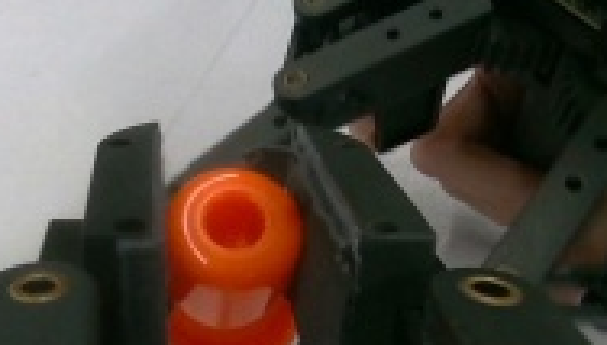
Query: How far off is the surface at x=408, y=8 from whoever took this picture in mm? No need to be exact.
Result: 168
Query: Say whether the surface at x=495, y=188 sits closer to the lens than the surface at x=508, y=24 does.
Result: nope
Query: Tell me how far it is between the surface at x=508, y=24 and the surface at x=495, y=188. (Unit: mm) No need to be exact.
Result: 53
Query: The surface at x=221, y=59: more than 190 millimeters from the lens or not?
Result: yep
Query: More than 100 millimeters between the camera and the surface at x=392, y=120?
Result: yep
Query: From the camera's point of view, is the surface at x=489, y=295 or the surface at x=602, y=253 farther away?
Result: surface at x=602, y=253
